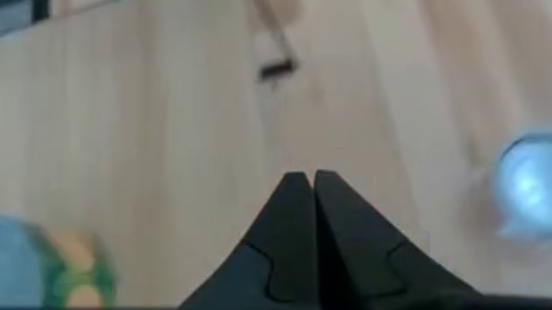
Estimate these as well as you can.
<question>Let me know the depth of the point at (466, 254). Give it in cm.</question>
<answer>36.2</answer>
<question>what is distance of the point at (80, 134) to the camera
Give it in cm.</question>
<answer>28.5</answer>
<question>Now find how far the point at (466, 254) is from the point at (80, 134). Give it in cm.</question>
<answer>24.8</answer>
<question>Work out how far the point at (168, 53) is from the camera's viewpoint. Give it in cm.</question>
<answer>28.4</answer>
